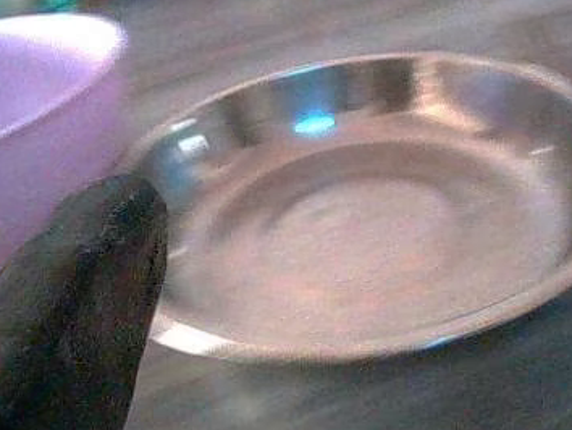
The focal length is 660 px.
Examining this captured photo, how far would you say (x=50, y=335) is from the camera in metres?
0.065

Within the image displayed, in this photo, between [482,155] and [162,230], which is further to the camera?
[482,155]

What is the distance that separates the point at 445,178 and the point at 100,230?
0.524ft

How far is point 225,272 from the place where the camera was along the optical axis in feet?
0.668

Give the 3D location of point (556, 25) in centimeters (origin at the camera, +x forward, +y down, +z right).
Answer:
(31.9, -9.6, 13.7)

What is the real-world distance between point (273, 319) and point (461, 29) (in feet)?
0.730

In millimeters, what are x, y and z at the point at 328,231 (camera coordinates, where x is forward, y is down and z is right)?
(212, 5, 14)

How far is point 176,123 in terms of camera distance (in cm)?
22.9

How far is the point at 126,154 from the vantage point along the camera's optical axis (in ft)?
0.733

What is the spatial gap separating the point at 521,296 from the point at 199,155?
13.0 cm

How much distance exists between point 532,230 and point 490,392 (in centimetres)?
6.0

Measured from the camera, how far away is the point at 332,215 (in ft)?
0.712

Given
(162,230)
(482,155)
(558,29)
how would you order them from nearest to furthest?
(162,230)
(482,155)
(558,29)

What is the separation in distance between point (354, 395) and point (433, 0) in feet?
0.952

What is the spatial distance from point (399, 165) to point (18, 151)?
0.122 metres

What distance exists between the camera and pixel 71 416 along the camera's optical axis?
70mm

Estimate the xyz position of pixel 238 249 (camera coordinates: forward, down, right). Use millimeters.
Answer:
(211, 11, -15)

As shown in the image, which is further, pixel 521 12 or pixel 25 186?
pixel 521 12

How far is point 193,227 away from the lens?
0.216 meters

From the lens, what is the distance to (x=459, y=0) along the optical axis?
37.5 centimetres

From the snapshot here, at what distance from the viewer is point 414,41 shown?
1.112ft

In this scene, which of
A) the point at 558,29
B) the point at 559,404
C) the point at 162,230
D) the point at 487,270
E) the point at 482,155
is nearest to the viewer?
the point at 162,230

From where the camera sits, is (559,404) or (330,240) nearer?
(559,404)
